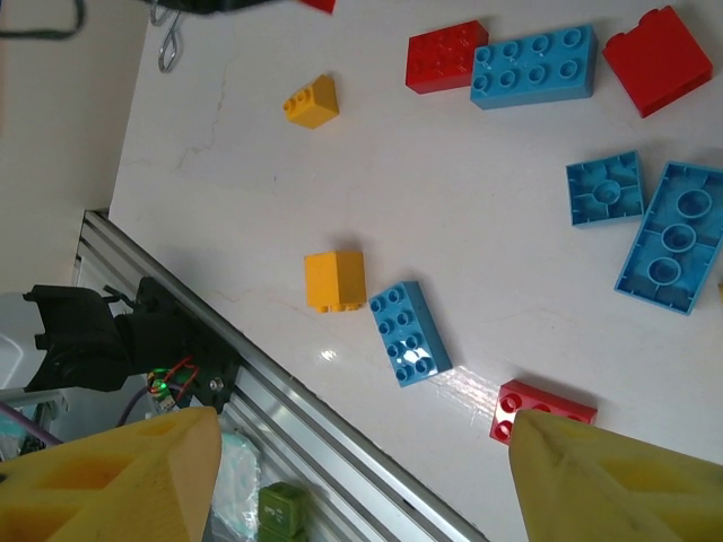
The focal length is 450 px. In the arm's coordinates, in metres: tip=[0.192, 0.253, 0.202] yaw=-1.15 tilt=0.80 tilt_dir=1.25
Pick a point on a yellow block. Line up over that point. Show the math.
Yellow block: pixel (312, 107)
Spot straight below the gripper: (572, 345)
Gap right in the picture ≈ -0.175 m
Gap up in the picture ≈ 0.167 m
Picture right, in the arm's axes = (cos(yaw), sin(yaw)) = (cos(-1.15), sin(-1.15)) = (0.408, -0.913)
Picture up, in the arm's axes = (-sin(yaw), cos(yaw)) = (0.913, 0.408)
Move = gap right × picture right + gap up × picture up = -0.175 × (0.408, -0.913) + 0.167 × (0.913, 0.408) = (0.081, 0.228) m
Target = tip + move = (0.192, 0.253) + (0.081, 0.228) = (0.273, 0.481) m
Distance to move = √(0.081² + 0.228²) = 0.242 m
Lined up before the move (within 0.02 m)? 0.242 ≥ 0.02, so no
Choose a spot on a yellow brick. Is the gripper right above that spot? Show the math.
Yellow brick: pixel (334, 273)
Spot straight below the gripper: (572, 345)
Gap right in the picture ≈ -0.147 m
Gap up in the picture ≈ 0.041 m
Picture right, in the arm's axes = (cos(yaw), sin(yaw)) = (cos(-1.15), sin(-1.15)) = (0.408, -0.913)
Picture up, in the arm's axes = (-sin(yaw), cos(yaw)) = (0.913, 0.408)
Move = gap right × picture right + gap up × picture up = -0.147 × (0.408, -0.913) + 0.041 × (0.913, 0.408) = (-0.023, 0.151) m
Target = tip + move = (0.192, 0.253) + (-0.023, 0.151) = (0.169, 0.404) m
Distance to move = √((-0.023)² + 0.151²) = 0.153 m
Lined up (within 0.02 m)? 0.153 ≥ 0.02, so no
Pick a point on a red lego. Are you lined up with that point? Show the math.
Red lego: pixel (659, 62)
Spot straight below the gripper: (572, 345)
Gap right in the picture ≈ 0.043 m
Gap up in the picture ≈ 0.138 m
Picture right, in the arm's axes = (cos(yaw), sin(yaw)) = (cos(-1.15), sin(-1.15)) = (0.408, -0.913)
Picture up, in the arm's axes = (-sin(yaw), cos(yaw)) = (0.913, 0.408)
Move = gap right × picture right + gap up × picture up = 0.043 × (0.408, -0.913) + 0.138 × (0.913, 0.408) = (0.144, 0.017) m
Target = tip + move = (0.192, 0.253) + (0.144, 0.017) = (0.336, 0.270) m
Distance to move = √(0.144² + 0.017²) = 0.145 m
Lined up (within 0.02 m)? 0.145 ≥ 0.02, so no
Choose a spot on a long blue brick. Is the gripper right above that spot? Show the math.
Long blue brick: pixel (548, 67)
Spot straight below the gripper: (572, 345)
Gap right in the picture ≈ -0.005 m
Gap up in the picture ≈ 0.150 m
Picture right, in the arm's axes = (cos(yaw), sin(yaw)) = (cos(-1.15), sin(-1.15)) = (0.408, -0.913)
Picture up, in the arm's axes = (-sin(yaw), cos(yaw)) = (0.913, 0.408)
Move = gap right × picture right + gap up × picture up = -0.005 × (0.408, -0.913) + 0.150 × (0.913, 0.408) = (0.135, 0.066) m
Target = tip + move = (0.192, 0.253) + (0.135, 0.066) = (0.327, 0.319) m
Distance to move = √(0.135² + 0.066²) = 0.150 m
Lined up (within 0.02 m)? 0.150 ≥ 0.02, so no
